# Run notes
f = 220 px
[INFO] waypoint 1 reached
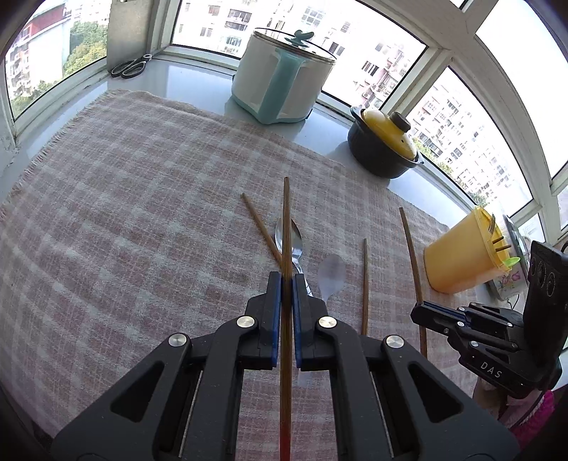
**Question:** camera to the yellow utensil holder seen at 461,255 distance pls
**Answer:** About 260 mm

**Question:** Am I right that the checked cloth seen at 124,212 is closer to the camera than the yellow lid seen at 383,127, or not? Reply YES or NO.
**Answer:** YES

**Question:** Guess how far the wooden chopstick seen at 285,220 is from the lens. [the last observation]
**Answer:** About 145 mm

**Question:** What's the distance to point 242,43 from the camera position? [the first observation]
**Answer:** About 421 mm

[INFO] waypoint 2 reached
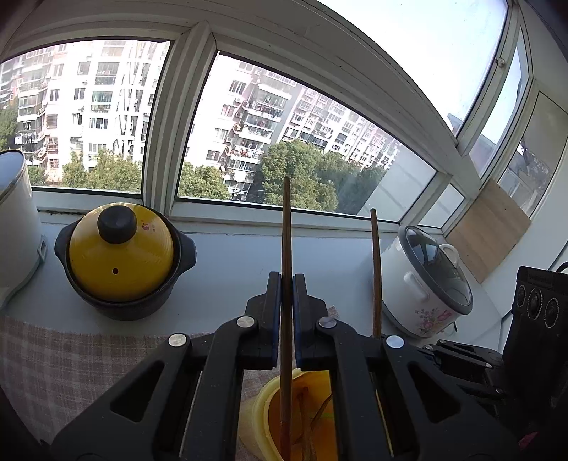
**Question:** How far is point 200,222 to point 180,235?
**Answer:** About 146 mm

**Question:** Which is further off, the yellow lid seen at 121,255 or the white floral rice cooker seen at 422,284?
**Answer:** The white floral rice cooker

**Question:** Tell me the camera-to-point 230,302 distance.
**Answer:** About 316 mm

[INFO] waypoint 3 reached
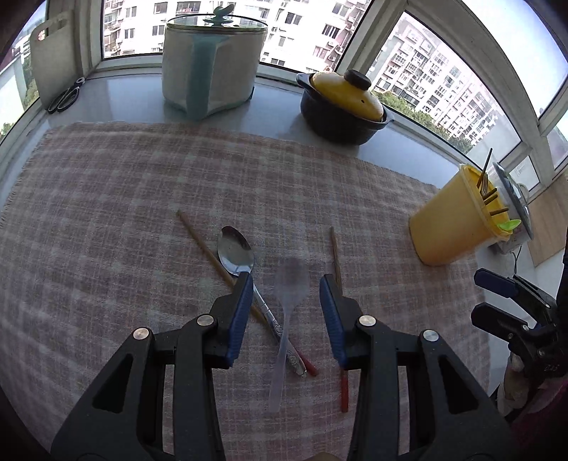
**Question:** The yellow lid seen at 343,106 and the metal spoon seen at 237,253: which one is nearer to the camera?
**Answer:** The metal spoon

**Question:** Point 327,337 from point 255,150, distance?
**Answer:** About 256 mm

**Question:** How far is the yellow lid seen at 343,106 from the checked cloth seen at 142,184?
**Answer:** About 303 mm

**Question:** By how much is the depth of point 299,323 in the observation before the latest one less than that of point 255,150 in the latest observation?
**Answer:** 214 mm

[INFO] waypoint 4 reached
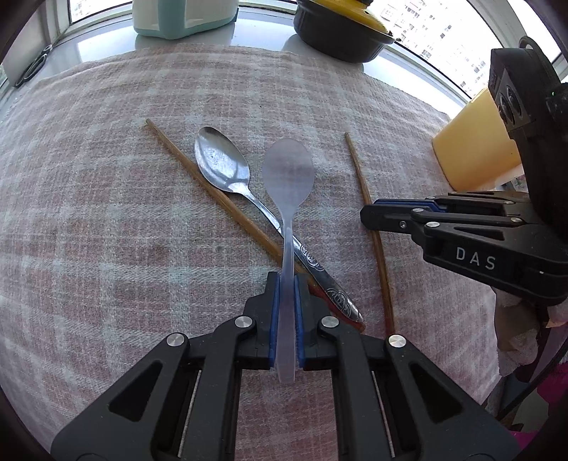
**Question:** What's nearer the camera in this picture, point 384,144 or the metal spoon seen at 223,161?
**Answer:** The metal spoon seen at 223,161

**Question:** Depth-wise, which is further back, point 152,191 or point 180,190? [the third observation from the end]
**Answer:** Point 180,190

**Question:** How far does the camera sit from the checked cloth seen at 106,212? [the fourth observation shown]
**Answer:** About 109 mm

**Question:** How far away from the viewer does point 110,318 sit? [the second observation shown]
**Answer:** About 199 mm

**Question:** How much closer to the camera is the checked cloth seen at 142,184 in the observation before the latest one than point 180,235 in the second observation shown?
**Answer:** 52 mm

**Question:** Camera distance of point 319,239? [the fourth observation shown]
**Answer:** About 145 mm

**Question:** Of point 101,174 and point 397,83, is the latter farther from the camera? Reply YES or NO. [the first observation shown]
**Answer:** YES

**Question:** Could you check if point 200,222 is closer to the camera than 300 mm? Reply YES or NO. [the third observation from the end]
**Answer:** NO

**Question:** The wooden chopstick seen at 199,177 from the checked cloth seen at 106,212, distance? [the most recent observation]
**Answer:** About 70 mm

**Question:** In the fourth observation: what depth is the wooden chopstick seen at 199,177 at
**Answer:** About 132 mm

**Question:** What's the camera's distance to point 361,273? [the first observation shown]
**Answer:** About 271 mm

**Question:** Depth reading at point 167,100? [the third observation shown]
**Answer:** About 293 mm

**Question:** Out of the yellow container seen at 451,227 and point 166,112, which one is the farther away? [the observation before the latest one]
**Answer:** Point 166,112

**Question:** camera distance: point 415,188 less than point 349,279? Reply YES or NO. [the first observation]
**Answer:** NO

